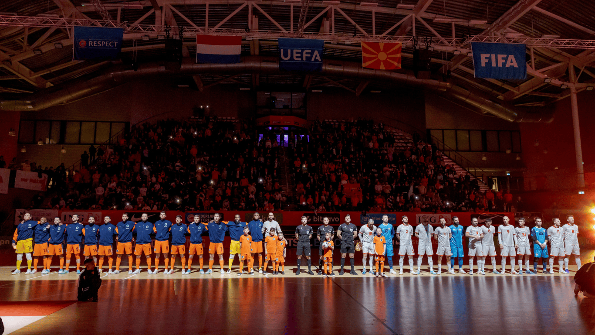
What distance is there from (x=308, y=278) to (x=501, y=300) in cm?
560

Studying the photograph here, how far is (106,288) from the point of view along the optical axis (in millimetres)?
10891

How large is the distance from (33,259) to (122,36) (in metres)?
10.5

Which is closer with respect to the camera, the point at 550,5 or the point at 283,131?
the point at 550,5

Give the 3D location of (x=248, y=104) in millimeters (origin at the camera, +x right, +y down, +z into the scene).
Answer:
(-4476, -5698, 34812)

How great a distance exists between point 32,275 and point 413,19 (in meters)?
20.4

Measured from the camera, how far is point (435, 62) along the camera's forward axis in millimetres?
27562

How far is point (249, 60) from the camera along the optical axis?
24.8 m

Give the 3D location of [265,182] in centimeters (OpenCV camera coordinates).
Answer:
(-203, 94, 2405)

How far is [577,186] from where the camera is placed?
79.5 feet

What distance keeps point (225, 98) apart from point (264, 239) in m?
23.0

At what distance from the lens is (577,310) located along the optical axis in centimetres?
834

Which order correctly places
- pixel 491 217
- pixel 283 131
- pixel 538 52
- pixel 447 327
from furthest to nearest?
pixel 283 131
pixel 538 52
pixel 491 217
pixel 447 327

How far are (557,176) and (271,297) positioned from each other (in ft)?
90.5

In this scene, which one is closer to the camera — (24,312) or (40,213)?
(24,312)

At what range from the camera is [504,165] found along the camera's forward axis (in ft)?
118

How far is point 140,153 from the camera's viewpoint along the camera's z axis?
86.2ft

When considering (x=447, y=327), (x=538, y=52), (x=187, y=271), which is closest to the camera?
(x=447, y=327)

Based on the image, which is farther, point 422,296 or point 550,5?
point 550,5

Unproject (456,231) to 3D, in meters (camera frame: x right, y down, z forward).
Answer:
(5.78, 2.34, 13.99)

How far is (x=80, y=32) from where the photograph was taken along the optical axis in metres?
16.7

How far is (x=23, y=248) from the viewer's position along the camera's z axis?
13.7 metres

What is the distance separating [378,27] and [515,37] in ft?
25.4
